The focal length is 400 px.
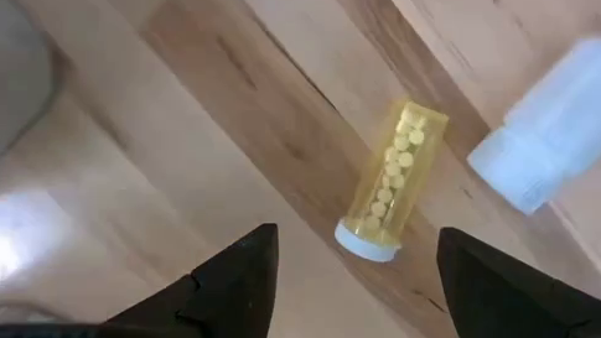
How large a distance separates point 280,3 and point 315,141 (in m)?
0.062

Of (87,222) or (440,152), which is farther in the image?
(87,222)

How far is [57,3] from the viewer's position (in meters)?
0.187

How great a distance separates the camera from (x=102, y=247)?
0.210 meters

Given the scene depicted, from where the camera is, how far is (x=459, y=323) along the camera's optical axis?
9.0 centimetres

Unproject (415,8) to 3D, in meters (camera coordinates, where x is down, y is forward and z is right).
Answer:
(-0.068, 0.166, 0.048)

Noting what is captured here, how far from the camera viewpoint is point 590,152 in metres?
0.145

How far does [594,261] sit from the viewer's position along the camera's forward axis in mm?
180

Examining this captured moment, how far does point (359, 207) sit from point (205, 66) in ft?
0.313

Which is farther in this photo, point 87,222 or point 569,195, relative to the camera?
point 87,222

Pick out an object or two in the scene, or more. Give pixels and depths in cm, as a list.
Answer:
- white pill bottle [566, 119]: 14.1 cm
- yellowish pill bottle [393, 181]: 17.9 cm

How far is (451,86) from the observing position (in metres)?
0.171

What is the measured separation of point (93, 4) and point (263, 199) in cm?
11.6

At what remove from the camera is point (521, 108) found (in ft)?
0.501

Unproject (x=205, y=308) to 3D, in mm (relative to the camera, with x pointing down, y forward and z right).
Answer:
(22, 65, -15)

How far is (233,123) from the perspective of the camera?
19.0cm

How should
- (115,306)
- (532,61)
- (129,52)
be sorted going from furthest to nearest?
(115,306)
(129,52)
(532,61)

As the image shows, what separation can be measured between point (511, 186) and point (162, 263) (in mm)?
168
